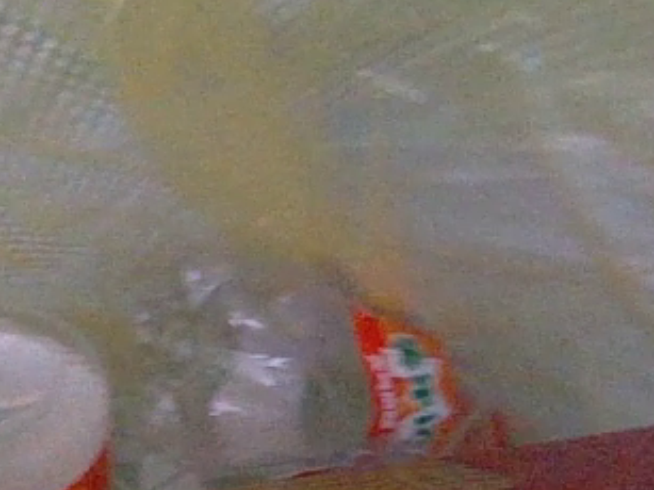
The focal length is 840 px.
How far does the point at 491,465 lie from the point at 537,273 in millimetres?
49

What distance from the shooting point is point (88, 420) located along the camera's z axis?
16.2 centimetres

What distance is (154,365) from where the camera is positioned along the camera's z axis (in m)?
0.210

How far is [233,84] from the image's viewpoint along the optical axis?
13.9cm

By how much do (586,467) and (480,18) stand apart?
0.081 metres

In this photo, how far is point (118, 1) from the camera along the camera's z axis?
11.2cm

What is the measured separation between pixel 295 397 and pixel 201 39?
0.107 m

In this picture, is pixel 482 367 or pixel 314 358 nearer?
pixel 314 358

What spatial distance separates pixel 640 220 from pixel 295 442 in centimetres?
10.3

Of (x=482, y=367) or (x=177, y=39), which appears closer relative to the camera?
(x=177, y=39)

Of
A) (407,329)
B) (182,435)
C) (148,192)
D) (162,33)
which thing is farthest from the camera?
(407,329)

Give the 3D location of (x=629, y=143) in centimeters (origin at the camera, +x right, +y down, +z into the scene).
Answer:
(4.8, -1.6, 13.4)

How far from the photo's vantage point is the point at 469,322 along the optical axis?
230mm

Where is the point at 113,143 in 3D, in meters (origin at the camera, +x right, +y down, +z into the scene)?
(-0.039, -0.019, 0.154)

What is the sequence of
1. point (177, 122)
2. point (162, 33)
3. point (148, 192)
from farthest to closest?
point (148, 192), point (177, 122), point (162, 33)

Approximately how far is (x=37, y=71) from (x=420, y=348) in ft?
0.492

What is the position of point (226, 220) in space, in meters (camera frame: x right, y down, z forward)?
(-0.023, -0.005, 0.190)

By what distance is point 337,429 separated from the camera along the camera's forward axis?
0.700 ft

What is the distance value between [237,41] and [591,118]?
0.057m

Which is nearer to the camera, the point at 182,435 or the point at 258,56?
the point at 258,56

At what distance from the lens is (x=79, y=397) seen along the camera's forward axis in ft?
0.537

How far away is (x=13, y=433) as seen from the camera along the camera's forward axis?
0.152 meters

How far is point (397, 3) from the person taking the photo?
12.1 centimetres
